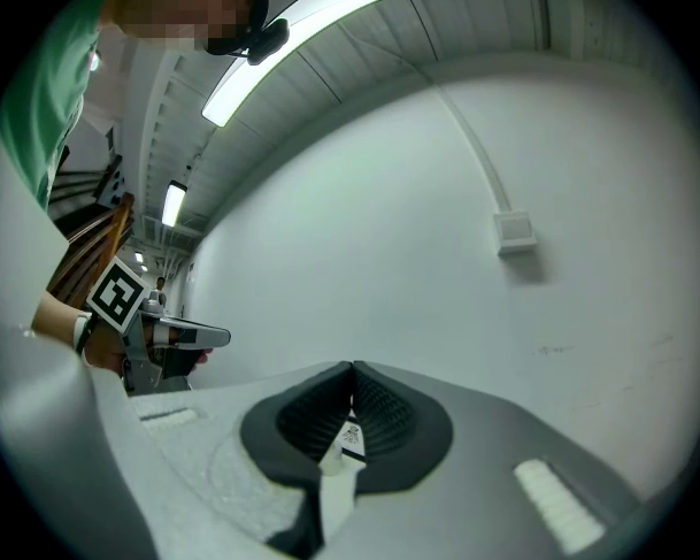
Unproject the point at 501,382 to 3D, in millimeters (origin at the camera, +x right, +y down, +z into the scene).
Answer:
(325, 223, 269)

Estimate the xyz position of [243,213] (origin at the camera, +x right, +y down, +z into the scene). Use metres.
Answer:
(-0.892, -0.551, 1.262)

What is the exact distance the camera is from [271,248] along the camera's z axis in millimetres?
848

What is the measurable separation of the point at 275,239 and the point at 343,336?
0.626m

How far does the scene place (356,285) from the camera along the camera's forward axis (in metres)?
0.526

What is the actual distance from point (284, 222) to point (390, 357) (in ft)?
2.574

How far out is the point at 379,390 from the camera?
81 millimetres

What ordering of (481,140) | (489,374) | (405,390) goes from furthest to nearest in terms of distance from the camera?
(481,140), (489,374), (405,390)

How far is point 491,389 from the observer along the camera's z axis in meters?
0.277

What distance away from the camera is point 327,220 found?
26.14 inches

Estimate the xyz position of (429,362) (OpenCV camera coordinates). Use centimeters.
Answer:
(18.6, 19.7, 36.7)

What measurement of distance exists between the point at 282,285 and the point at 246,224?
2.473 ft

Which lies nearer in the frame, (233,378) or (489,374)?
(489,374)

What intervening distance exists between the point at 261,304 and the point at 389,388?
2.794 ft

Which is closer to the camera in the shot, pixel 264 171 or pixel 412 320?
pixel 412 320

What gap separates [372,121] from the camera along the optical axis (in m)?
0.677

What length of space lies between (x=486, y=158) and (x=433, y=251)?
1.147ft

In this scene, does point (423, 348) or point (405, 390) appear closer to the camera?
point (405, 390)

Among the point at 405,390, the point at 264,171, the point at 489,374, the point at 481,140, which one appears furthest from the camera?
the point at 264,171

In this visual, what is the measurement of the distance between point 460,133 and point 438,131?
84 millimetres

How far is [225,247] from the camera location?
1.300 metres

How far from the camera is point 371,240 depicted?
53.0cm

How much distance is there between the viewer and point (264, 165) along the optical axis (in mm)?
1315
